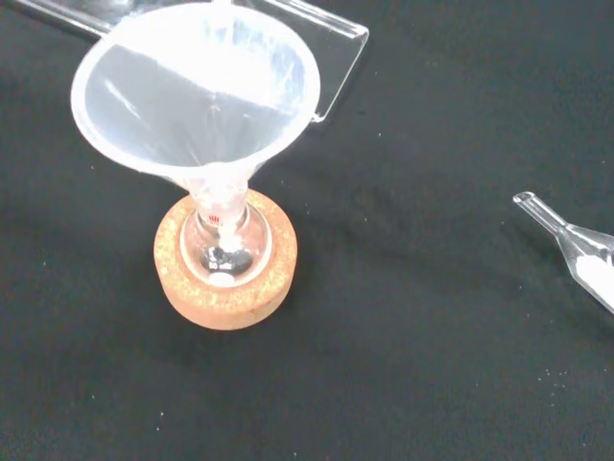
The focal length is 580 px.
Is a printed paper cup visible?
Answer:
nope
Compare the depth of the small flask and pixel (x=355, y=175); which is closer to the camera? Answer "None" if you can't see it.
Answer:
the small flask
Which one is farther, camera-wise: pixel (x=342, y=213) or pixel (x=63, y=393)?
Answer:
pixel (x=342, y=213)
